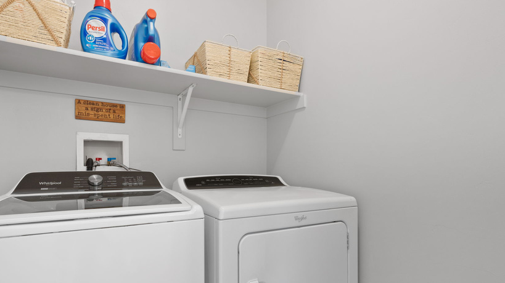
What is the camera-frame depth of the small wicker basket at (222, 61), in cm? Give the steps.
Opposite edges: (186, 62), (248, 74)
Actual span parallel to the image plane ≈ 36.8 cm
Apparent span = √((248 - 186)² + (74 - 62)²) = 63 px
Focal length ≈ 270 px
Distance from the camera = focal length × actual span / apparent span = 270 × 36.8 / 63 = 157.7 cm
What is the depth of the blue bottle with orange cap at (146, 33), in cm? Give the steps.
Opposite edges: (149, 8), (147, 63)
Actual span parallel to the image plane ≈ 26.9 cm
Apparent span = √((149 - 147)² + (63 - 8)²) = 55 px
Distance from the camera = focal length × actual span / apparent span = 270 × 26.9 / 55 = 132.1 cm
